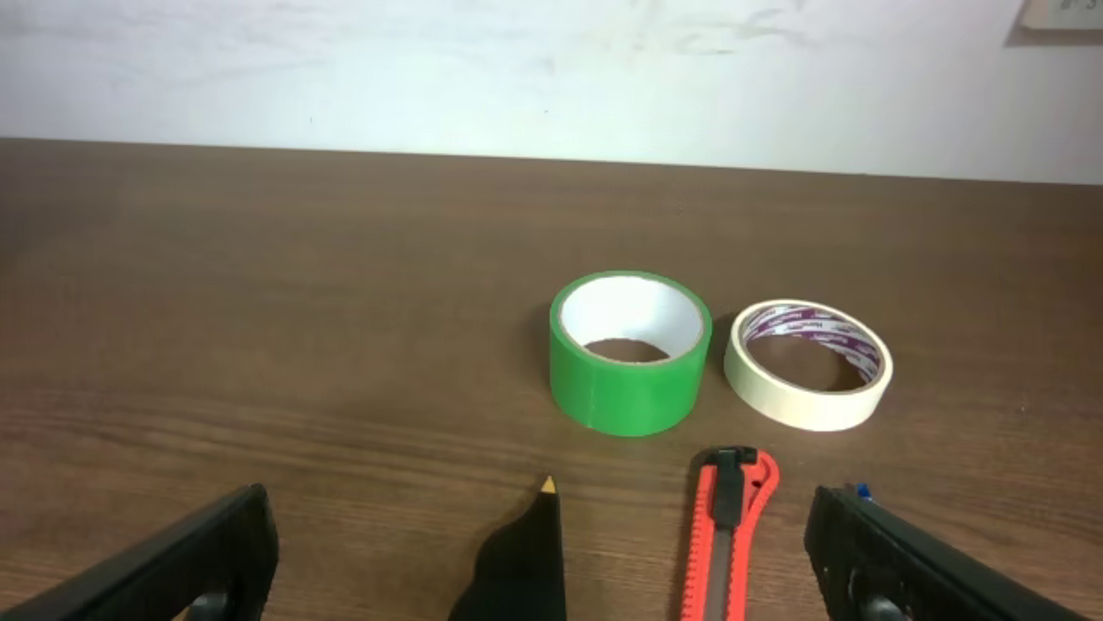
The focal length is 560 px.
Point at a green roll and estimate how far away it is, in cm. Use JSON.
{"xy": [626, 397], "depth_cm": 29.0}
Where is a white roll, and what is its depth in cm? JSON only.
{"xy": [817, 411], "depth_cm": 30.2}
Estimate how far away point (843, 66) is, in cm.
52.5
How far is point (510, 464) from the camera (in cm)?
29.3
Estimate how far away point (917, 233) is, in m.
0.483
